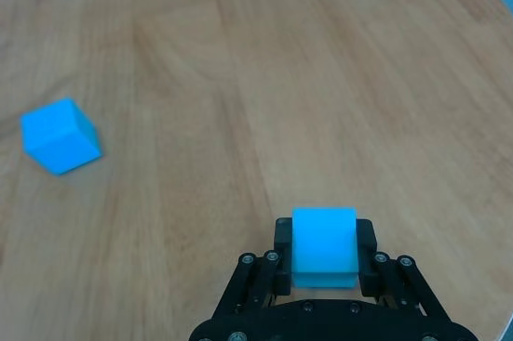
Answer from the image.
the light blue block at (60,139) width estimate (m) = 0.04
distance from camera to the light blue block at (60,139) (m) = 0.21
